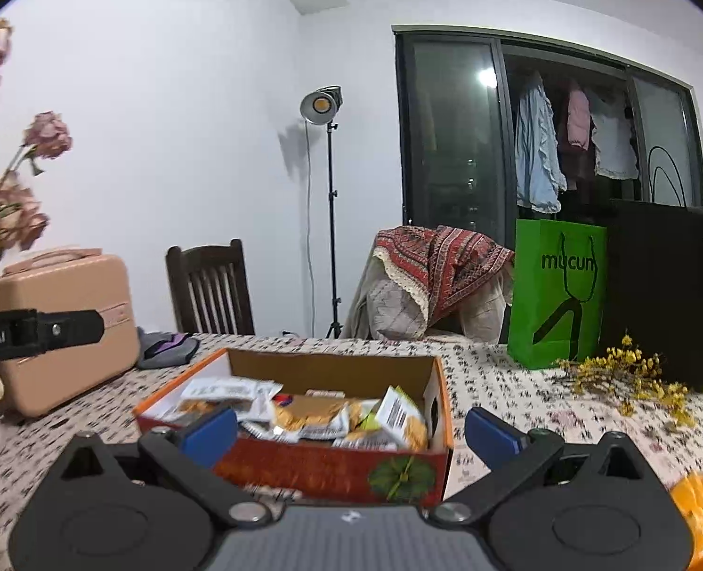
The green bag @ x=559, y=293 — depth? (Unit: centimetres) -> Maybe 54.3 centimetres.
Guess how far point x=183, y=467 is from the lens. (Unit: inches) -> About 2.5 inches.
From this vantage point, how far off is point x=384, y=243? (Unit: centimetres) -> Close to 130.7 centimetres.
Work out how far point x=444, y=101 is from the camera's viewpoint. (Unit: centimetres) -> I'd say 191.3 centimetres.
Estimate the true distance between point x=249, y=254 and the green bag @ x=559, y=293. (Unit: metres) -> That's roughly 1.227 metres.
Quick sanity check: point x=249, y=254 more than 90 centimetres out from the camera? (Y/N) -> Y.
